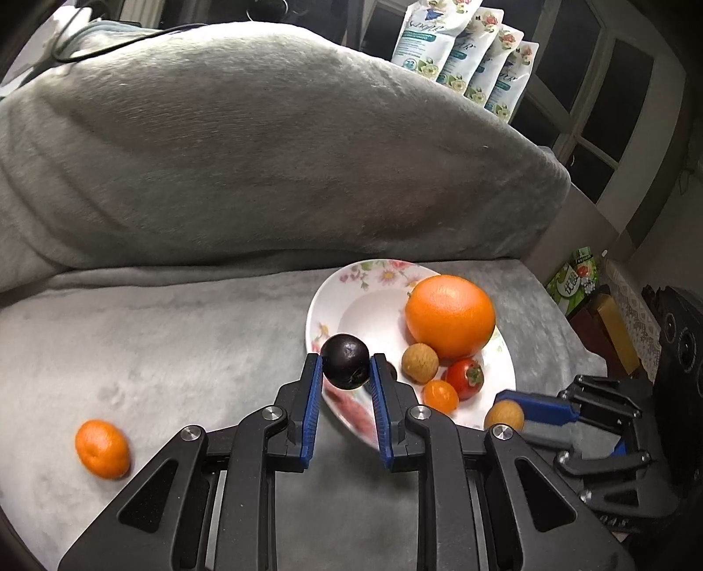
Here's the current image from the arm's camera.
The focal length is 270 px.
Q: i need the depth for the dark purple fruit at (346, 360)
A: 116 mm.
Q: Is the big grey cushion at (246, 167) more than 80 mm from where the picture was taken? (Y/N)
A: Y.
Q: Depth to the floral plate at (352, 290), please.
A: 219 mm.
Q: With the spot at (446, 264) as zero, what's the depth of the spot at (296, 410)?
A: -247 mm.
